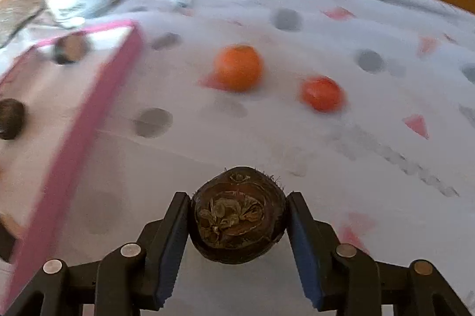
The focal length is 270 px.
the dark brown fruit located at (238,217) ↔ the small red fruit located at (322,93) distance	0.126 meters
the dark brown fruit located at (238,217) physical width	0.043 meters
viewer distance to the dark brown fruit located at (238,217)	0.100 meters
